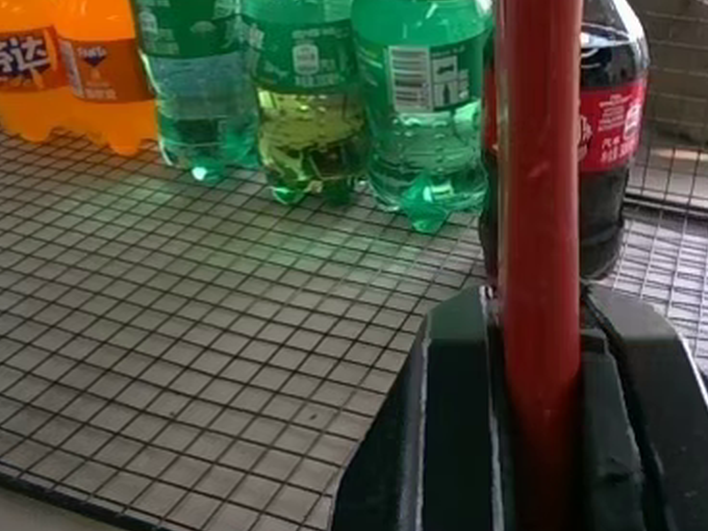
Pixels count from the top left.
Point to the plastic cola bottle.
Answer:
(612, 104)
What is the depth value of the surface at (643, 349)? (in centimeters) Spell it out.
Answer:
seven centimetres
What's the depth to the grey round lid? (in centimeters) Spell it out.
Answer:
not in view
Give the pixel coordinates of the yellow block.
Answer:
yellow block not visible
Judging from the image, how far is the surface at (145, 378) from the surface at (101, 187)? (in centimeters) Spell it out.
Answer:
sixteen centimetres
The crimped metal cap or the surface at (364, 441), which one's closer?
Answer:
not visible
